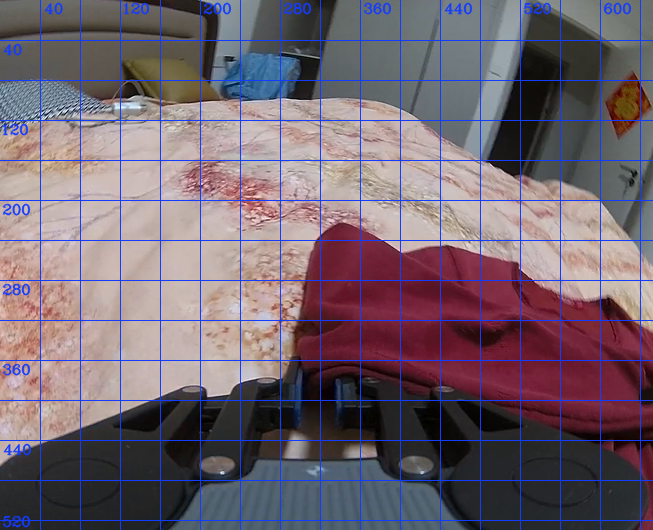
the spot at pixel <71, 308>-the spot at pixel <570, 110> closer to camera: spot at pixel <71, 308>
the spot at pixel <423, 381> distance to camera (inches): 5
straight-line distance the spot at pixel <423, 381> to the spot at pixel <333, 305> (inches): 2
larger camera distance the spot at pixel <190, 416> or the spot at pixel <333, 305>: spot at pixel <333, 305>
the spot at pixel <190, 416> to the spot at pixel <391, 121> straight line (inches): 55
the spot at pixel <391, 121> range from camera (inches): 51
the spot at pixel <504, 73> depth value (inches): 83
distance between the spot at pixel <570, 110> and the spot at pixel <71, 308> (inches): 173
